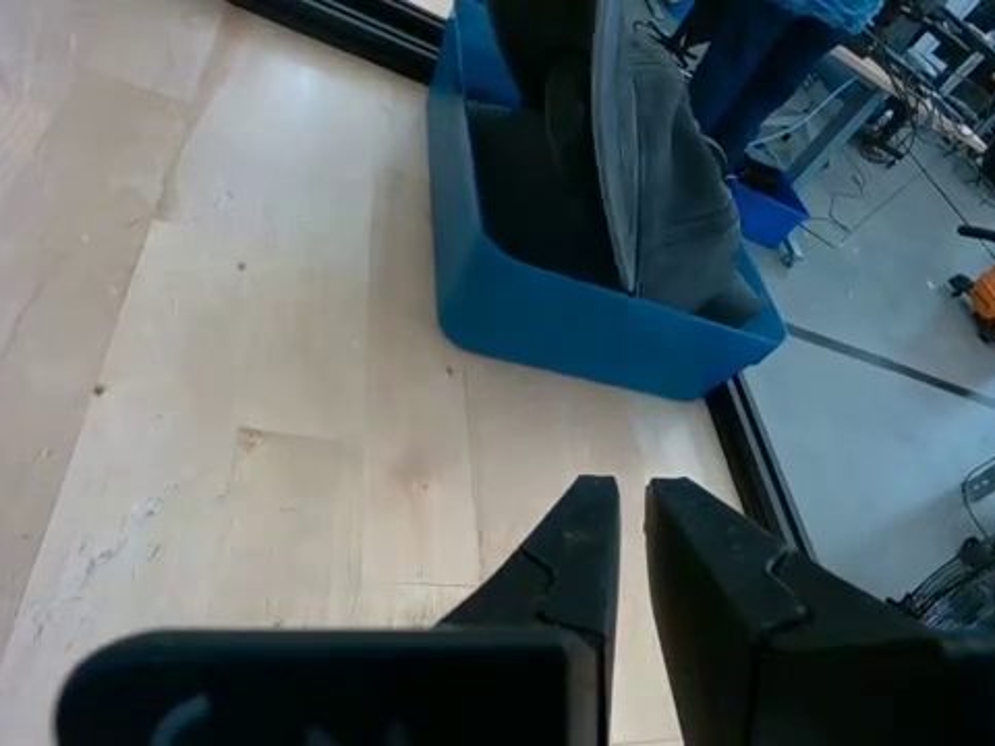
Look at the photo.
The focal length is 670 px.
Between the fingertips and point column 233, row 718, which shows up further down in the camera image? point column 233, row 718
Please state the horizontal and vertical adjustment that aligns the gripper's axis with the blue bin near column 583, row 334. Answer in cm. left: 0.2 and down: 4.0
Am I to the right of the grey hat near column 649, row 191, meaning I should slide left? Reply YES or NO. NO
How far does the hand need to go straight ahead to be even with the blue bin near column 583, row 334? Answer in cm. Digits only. 22.2
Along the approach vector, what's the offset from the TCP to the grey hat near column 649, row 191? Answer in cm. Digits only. 26.7
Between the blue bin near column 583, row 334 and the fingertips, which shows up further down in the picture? the fingertips
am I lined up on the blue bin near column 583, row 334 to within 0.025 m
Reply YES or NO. NO
